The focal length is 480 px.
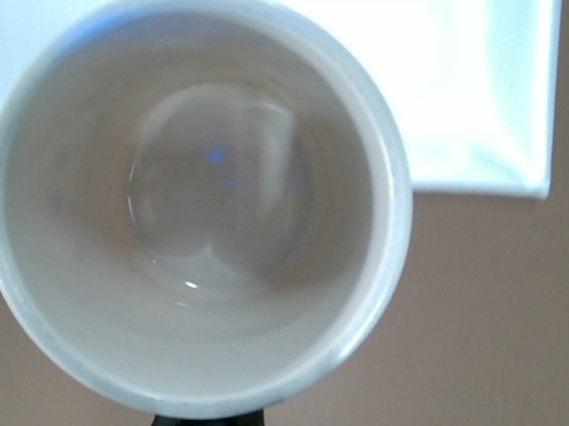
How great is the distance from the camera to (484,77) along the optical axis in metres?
0.276

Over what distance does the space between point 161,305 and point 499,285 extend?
211 millimetres

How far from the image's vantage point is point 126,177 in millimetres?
171

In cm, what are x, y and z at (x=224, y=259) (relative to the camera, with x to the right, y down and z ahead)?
(-2.3, 1.8, 18.0)

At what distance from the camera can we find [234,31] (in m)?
0.123

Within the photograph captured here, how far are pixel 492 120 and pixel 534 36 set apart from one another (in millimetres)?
51

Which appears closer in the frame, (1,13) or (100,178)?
(100,178)

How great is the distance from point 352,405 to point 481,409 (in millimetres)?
76

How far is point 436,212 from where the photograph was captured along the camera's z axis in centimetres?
27.6

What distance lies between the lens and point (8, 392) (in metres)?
0.246

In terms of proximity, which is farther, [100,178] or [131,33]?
[100,178]

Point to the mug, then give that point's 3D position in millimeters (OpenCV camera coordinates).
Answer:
(193, 193), at (-34, -7, 180)

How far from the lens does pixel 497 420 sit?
0.286 m

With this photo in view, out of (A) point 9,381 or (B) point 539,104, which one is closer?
(A) point 9,381

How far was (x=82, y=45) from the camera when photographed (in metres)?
0.107

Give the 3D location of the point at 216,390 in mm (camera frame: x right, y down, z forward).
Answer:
(-15, 40, 106)

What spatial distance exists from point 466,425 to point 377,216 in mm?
220

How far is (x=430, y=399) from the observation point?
0.917ft
